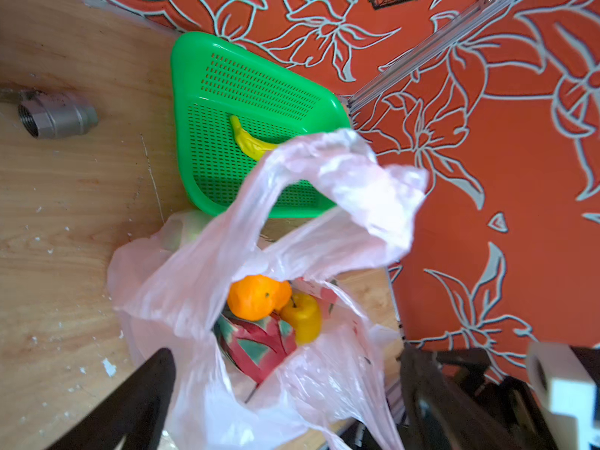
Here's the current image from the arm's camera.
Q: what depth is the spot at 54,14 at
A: about 31.3 centimeters
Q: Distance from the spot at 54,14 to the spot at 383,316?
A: about 80.9 centimeters
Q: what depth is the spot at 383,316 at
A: about 66.2 centimeters
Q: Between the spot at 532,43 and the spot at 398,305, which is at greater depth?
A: the spot at 398,305
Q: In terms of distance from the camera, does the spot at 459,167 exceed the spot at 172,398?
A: yes
